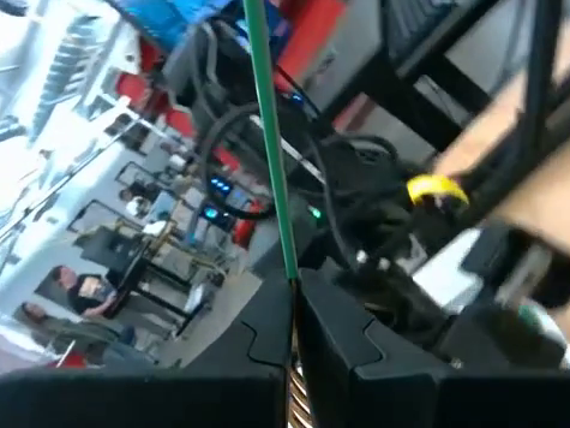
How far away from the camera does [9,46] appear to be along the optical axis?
3.45 m

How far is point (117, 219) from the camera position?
4.41m

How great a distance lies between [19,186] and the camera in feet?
13.62

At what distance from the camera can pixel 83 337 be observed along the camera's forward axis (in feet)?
11.62

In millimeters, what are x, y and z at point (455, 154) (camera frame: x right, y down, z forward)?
(269, -94, 633)

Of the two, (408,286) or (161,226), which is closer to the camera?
(408,286)

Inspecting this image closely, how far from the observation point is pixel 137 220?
14.588ft

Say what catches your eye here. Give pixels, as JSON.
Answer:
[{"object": "green handle", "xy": [289, 255]}]

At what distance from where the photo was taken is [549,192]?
455 millimetres

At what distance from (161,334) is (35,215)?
196.6cm

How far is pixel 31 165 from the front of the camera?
4162 mm

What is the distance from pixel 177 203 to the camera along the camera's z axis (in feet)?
14.31

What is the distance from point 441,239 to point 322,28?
1938mm

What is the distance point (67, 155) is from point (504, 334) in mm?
4987

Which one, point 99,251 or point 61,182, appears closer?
point 99,251

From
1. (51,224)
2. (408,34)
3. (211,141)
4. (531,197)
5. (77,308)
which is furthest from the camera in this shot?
(51,224)

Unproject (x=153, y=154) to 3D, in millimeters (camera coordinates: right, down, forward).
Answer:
(-1588, -711, 4582)

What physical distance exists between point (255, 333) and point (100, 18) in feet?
14.48
